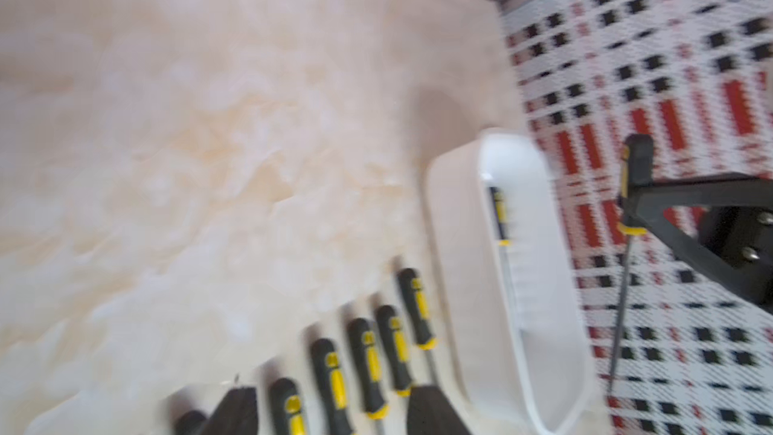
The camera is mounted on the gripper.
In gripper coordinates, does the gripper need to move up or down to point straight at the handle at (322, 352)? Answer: down
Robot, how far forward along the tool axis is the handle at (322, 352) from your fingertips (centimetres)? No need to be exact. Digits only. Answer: 11
